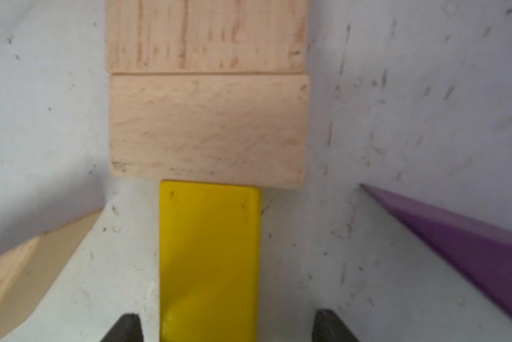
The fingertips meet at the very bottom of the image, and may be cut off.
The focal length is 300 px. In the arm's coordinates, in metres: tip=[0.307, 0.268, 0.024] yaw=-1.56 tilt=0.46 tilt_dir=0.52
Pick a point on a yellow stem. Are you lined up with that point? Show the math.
Yellow stem: pixel (208, 249)
Spot straight below the gripper: (226, 330)
Offset right in the image ≈ -0.006 m
Offset up in the image ≈ 0.025 m
Image right, in the arm's axes = (cos(yaw), sin(yaw)) = (cos(-1.56), sin(-1.56)) = (0.011, -1.000)
Image up, in the arm's axes = (-sin(yaw), cos(yaw)) = (1.000, 0.011)
Move = offset right · image right + offset up · image up = -0.006 · (0.011, -1.000) + 0.025 · (1.000, 0.011) = (0.025, 0.006) m
Target = tip + move = (0.307, 0.268) + (0.025, 0.006) = (0.332, 0.274) m
Length of the move = √(0.025² + 0.006²) = 0.026 m
Lined up (within 0.02 m)? 0.026 ≥ 0.02, so no
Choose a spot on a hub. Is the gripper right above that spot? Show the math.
Hub: pixel (208, 82)
Spot straight below the gripper: (226, 330)
Offset right in the image ≈ -0.004 m
Offset up in the image ≈ 0.073 m
Image right, in the arm's axes = (cos(yaw), sin(yaw)) = (cos(-1.56), sin(-1.56)) = (0.011, -1.000)
Image up, in the arm's axes = (-sin(yaw), cos(yaw)) = (1.000, 0.011)
Move = offset right · image right + offset up · image up = -0.004 · (0.011, -1.000) + 0.073 · (1.000, 0.011) = (0.073, 0.005) m
Target = tip + move = (0.307, 0.268) + (0.073, 0.005) = (0.380, 0.273) m
Length of the move = √(0.073² + 0.005²) = 0.073 m
Lined up (within 0.02 m)? 0.073 ≥ 0.02, so no
